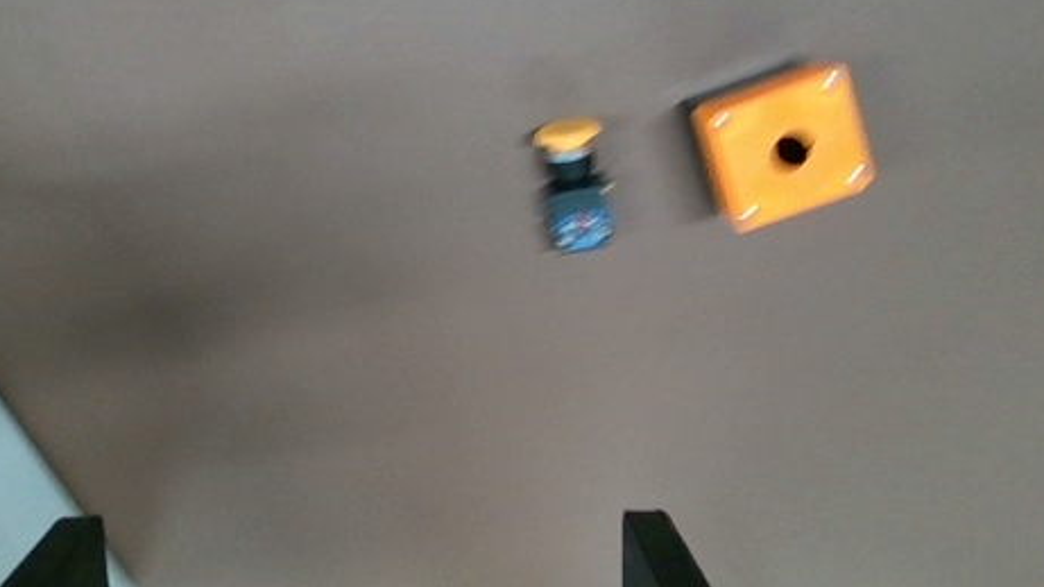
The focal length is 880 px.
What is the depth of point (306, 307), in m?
0.575
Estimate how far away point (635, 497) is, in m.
0.613
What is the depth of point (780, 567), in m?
0.628
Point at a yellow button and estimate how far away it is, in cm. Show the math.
Position in the image: (782, 139)
Opposite edges: (708, 170), (861, 119)
Apparent size = √((861 − 708)² + (170 − 119)²) = 161 px
Real size ≈ 8.6 cm
Distance from the camera = focal length × real size / apparent size = 880 × 8.6 / 161 = 47.0 cm
